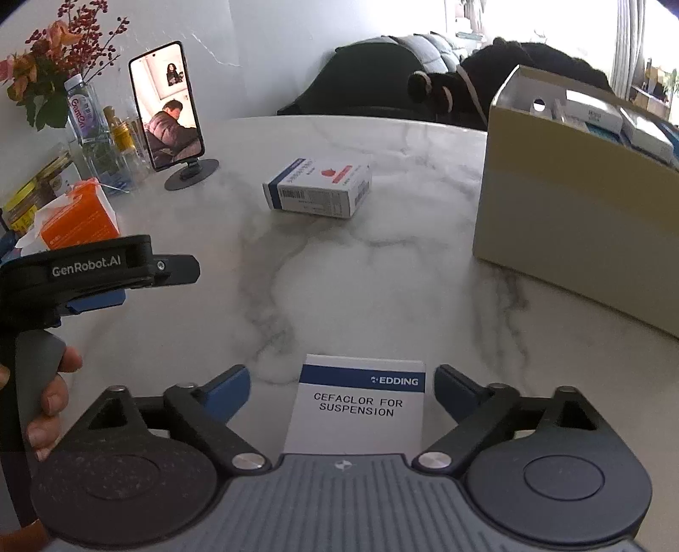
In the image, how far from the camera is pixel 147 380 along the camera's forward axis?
0.584 ft

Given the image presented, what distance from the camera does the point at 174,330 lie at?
205 millimetres

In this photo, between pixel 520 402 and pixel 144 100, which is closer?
pixel 520 402

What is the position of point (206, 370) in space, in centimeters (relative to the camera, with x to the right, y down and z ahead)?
(-8.5, 4.8, 18.1)

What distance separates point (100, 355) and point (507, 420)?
0.267 metres

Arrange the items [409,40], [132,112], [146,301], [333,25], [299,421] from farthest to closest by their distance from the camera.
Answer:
[409,40], [333,25], [132,112], [146,301], [299,421]

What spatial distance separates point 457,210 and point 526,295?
0.340ft

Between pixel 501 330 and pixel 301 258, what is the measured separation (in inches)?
5.93

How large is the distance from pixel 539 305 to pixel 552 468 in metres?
0.167

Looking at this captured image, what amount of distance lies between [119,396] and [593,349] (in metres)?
0.238

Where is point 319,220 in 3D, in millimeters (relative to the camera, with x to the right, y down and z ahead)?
(-20, -63, 269)

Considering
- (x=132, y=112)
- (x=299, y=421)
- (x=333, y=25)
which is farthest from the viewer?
(x=333, y=25)

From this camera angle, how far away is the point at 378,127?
41.1cm

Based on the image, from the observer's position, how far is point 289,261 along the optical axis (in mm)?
238

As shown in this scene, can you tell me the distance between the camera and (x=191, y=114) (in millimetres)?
306

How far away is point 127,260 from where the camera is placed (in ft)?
0.366

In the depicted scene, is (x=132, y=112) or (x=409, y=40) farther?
(x=409, y=40)

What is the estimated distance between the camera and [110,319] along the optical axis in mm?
219

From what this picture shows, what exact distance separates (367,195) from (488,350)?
0.602 ft

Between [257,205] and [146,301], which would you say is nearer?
[146,301]

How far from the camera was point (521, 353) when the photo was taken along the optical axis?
0.163 metres

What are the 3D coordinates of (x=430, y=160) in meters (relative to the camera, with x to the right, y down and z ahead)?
(0.099, -0.149, 0.328)

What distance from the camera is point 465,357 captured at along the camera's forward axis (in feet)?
0.552
